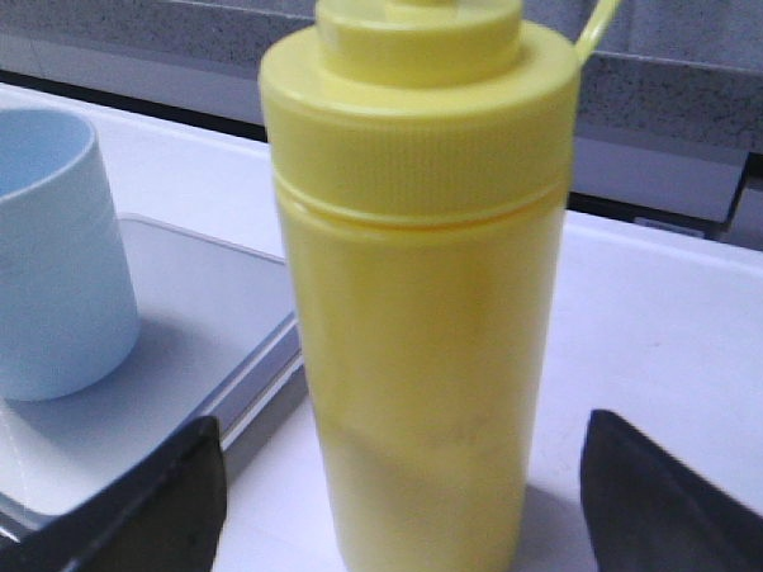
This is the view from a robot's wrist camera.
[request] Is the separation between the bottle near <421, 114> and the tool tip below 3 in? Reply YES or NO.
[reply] YES
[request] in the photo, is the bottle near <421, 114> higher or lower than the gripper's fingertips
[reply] higher
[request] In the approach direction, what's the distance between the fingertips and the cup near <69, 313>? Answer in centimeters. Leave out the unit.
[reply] 8.9
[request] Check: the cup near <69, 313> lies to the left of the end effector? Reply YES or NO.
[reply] YES
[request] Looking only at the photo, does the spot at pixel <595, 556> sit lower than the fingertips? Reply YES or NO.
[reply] YES
